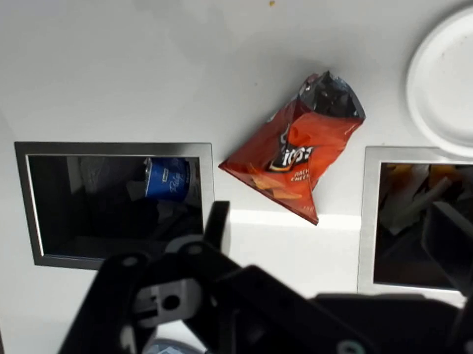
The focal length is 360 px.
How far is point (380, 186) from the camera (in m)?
0.42
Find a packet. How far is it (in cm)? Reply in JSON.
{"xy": [281, 162], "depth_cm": 34.1}
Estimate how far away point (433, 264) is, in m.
0.46
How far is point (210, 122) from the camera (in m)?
0.44
